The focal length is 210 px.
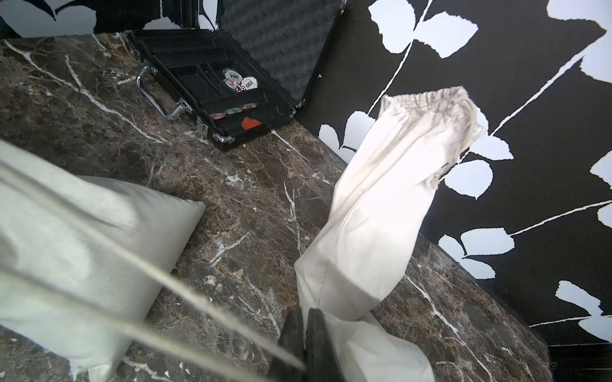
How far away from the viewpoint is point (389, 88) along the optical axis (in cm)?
43.1

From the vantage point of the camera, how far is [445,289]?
44.5cm

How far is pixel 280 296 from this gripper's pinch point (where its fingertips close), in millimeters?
230

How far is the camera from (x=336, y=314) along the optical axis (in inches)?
10.53

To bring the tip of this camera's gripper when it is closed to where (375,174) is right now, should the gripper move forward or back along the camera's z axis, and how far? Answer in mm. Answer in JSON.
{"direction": "forward", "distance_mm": 123}

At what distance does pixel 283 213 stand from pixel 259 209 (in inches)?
1.69

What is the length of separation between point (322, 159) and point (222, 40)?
369 mm

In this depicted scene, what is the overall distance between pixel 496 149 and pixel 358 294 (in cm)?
36.3

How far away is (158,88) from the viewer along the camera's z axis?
1.352 ft

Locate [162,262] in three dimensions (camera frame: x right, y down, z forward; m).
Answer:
(-0.142, 0.062, 0.216)

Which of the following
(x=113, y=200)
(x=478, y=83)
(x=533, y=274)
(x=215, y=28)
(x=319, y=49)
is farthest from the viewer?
(x=215, y=28)

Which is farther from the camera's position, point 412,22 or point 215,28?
point 215,28

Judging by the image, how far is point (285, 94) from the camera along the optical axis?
501 millimetres

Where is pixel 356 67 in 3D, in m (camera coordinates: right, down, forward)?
(0.110, -0.251, 0.445)

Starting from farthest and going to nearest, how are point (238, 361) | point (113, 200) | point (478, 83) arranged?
1. point (478, 83)
2. point (238, 361)
3. point (113, 200)

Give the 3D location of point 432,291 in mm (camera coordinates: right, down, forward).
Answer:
(260, 178, 428)

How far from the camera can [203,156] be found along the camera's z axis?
37.5 cm

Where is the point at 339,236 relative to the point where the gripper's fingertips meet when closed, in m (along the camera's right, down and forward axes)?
(0.039, -0.010, 0.137)

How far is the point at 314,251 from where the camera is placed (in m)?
0.254

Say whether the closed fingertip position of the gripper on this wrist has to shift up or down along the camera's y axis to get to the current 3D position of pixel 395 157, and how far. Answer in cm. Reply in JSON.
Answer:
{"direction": "up", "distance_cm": 8.6}

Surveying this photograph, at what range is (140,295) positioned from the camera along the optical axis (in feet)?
0.642

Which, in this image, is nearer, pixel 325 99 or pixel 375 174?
pixel 375 174

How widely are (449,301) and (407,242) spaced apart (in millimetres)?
292

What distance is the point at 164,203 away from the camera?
23.1 centimetres

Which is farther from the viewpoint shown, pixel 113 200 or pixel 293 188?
pixel 293 188

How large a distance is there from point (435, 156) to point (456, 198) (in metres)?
0.346
